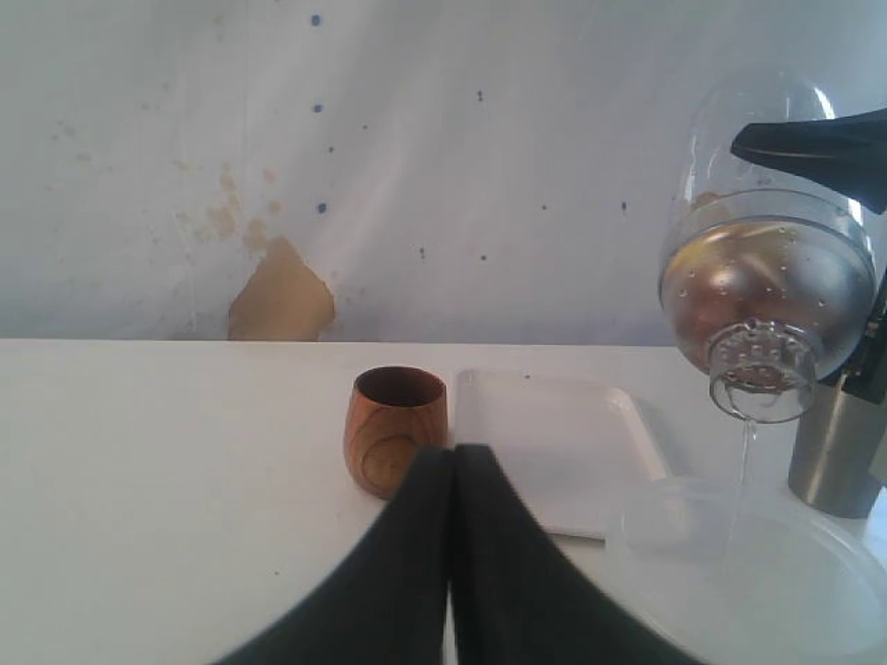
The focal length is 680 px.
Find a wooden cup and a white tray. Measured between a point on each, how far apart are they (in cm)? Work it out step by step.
Wooden cup: at (405, 391), depth: about 44.4 cm
White tray: at (571, 439), depth: about 50.2 cm
Difference across the image: about 12.6 cm
Depth difference = 50.2 - 44.4 = 5.8 cm
Total distance = sqrt(difference across the image^2 + depth difference^2) = sqrt(12.6^2 + 5.8^2) = 13.9 cm
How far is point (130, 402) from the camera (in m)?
0.498
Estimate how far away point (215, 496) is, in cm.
40.3
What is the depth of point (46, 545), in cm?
35.2
